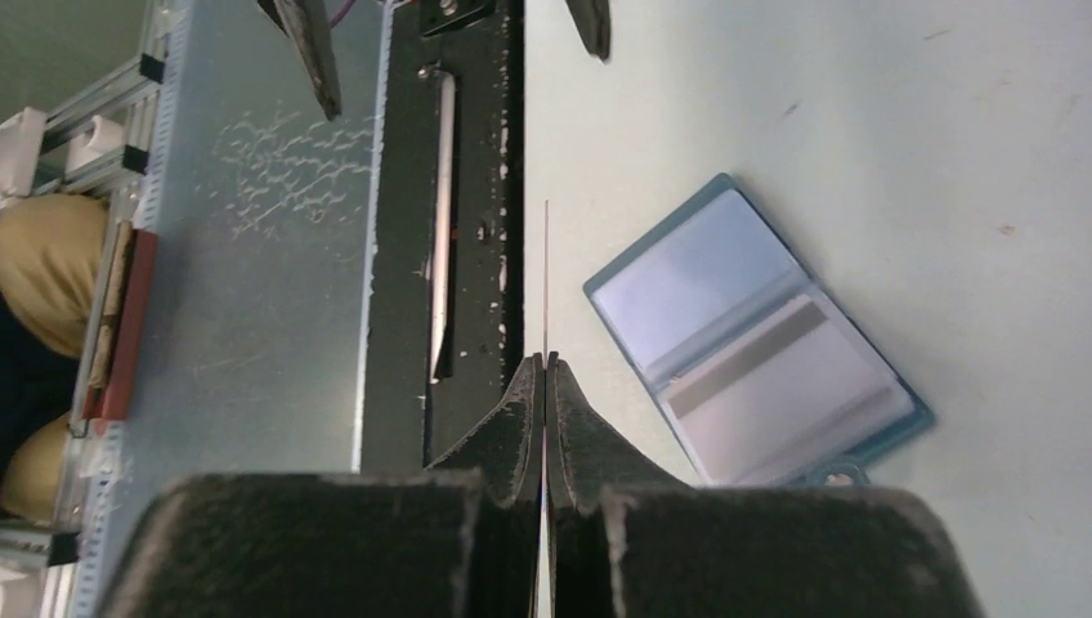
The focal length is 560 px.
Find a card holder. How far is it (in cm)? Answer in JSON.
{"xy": [783, 398], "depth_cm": 25.4}
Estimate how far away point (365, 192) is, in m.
0.446
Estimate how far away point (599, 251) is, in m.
0.337
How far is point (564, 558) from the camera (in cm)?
5.1
